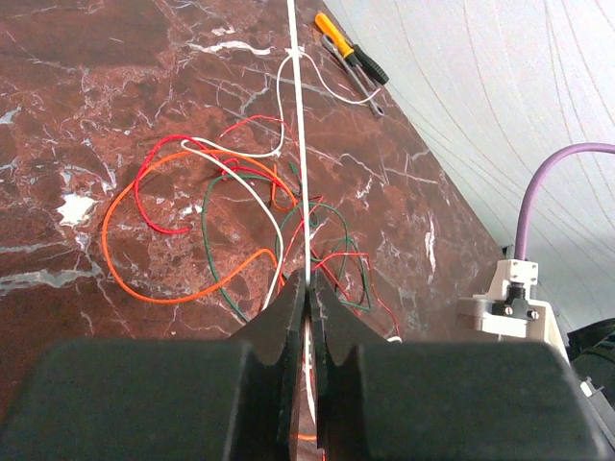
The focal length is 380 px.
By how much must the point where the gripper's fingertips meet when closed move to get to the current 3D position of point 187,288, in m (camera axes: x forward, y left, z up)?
(0.061, 0.061, -0.014)

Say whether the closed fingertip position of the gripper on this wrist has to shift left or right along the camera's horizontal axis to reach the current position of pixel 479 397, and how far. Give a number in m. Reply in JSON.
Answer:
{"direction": "right", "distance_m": 0.021}

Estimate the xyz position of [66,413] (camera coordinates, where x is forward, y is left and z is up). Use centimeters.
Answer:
(3.1, 2.0, -1.5)

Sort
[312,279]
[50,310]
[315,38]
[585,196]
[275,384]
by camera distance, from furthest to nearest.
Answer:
[585,196]
[315,38]
[50,310]
[312,279]
[275,384]

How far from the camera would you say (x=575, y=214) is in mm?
595

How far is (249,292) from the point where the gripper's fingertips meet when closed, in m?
0.095

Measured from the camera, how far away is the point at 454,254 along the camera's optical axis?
0.475 m

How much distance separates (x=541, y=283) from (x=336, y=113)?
497 millimetres

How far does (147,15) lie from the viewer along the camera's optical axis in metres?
0.295

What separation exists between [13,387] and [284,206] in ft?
0.656

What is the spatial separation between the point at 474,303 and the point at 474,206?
1.435ft

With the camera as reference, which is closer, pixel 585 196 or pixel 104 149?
pixel 104 149

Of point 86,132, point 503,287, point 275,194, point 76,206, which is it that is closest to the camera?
point 76,206

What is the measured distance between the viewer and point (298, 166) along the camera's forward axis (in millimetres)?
336

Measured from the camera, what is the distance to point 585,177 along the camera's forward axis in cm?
56.7

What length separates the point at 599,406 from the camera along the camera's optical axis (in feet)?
0.772

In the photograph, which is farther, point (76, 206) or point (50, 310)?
point (76, 206)

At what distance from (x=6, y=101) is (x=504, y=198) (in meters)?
0.661

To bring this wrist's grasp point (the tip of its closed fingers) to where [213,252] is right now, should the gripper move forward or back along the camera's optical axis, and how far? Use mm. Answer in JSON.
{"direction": "forward", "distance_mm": 84}

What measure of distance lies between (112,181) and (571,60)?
608mm

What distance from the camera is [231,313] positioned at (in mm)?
222

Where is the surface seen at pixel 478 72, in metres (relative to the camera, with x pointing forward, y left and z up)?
(0.582, -0.265, 0.249)

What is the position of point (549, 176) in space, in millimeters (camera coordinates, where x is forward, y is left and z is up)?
(590, -381, 88)

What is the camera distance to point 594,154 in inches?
21.62

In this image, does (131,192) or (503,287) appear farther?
(503,287)

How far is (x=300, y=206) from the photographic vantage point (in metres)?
0.312

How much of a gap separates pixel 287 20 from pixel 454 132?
33.2 cm
